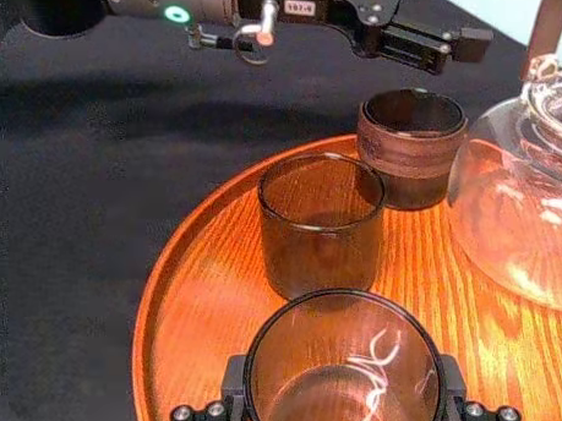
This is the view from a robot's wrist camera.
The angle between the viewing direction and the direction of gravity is 51°.
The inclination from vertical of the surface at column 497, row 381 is 90°.
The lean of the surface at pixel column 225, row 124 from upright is 90°.
